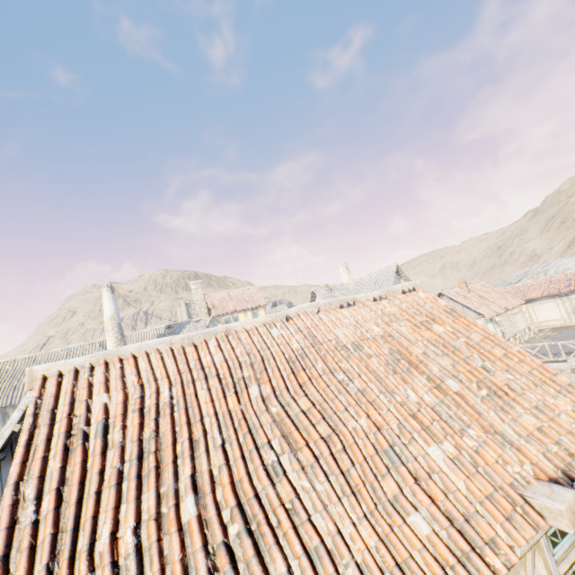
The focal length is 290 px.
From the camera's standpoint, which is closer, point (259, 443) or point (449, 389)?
point (259, 443)

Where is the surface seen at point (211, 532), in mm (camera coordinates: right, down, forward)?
(-735, 2370, 2783)

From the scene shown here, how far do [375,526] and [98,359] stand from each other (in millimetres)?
4267

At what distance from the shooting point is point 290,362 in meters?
4.75

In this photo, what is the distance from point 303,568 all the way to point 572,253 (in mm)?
93136

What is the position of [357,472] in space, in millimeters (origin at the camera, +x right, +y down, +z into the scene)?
(803, 2130, 3316)

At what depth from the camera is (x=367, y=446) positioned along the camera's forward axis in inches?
142

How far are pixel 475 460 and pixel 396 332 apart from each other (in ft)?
8.04

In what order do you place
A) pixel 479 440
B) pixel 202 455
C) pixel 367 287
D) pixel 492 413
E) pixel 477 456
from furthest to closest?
pixel 367 287
pixel 492 413
pixel 479 440
pixel 477 456
pixel 202 455

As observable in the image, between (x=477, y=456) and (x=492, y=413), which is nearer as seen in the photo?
(x=477, y=456)

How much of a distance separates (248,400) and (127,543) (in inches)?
71.9

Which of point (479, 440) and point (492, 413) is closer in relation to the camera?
point (479, 440)

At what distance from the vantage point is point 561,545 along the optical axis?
3.17 m

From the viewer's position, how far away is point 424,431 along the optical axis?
3.81 meters

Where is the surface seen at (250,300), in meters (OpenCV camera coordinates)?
(-4.69, 1.64, 36.16)

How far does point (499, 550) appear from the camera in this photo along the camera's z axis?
285 cm

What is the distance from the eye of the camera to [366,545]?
2.75 metres

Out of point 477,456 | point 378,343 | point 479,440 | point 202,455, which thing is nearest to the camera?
point 202,455

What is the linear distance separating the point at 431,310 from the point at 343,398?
340 cm

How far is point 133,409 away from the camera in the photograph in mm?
3781

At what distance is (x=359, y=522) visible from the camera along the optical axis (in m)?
2.93

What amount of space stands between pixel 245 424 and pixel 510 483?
3.24 m

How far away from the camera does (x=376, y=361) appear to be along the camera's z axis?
490 centimetres
